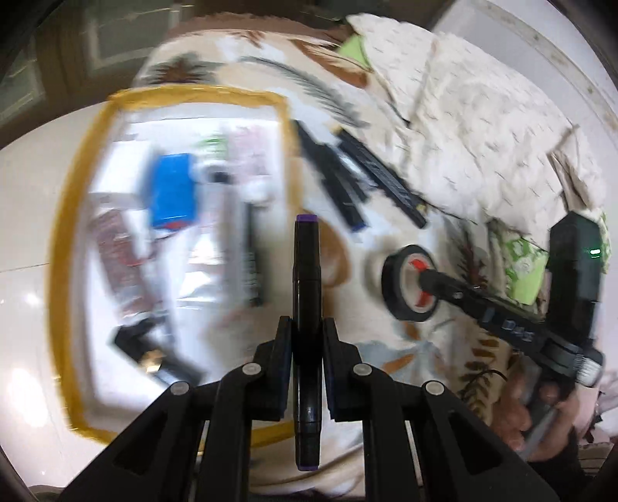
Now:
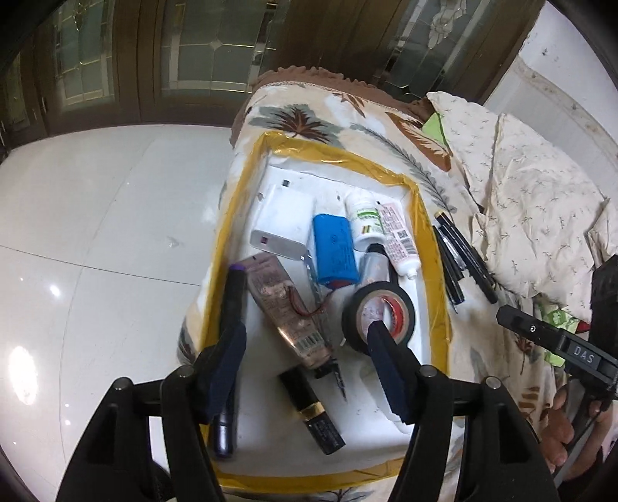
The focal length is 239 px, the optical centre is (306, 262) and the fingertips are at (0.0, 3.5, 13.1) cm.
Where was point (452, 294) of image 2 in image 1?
[348, 219]
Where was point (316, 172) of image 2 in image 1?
[175, 115]
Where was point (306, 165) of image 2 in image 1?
[161, 112]
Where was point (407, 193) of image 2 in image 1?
[278, 111]
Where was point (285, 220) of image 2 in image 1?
[118, 174]
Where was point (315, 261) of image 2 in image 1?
[155, 207]
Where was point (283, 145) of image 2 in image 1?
[130, 100]
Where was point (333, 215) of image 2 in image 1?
[176, 154]
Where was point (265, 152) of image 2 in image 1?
[117, 112]
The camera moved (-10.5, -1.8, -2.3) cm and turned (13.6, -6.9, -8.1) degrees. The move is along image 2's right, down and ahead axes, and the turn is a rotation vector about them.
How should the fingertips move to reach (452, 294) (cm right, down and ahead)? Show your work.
Match in image 1: (348, 219)
Lens distortion: too large to triangulate
Estimated depth ~ 24.4 cm
Right of the camera ~ 17.4 cm
Down from the camera ~ 3.8 cm
Offset = (right, down, depth) - fingertips = (17.4, 3.8, 24.4) - (0.0, 3.5, 13.1) = (17.4, 0.3, 11.3) cm
Is that point where the fingertips would close? no
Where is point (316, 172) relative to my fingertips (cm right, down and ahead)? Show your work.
Match in image 1: (175, 115)
Lens distortion: too large to triangulate
Estimated depth ~ 25.2 cm
Right of the camera ~ 1.1 cm
Down from the camera ~ -9.9 cm
Offset = (right, down, depth) - fingertips = (1.1, -9.9, 25.2) - (0.0, 3.5, 13.1) = (1.1, -13.4, 12.1) cm
Is that point where the fingertips would close? no
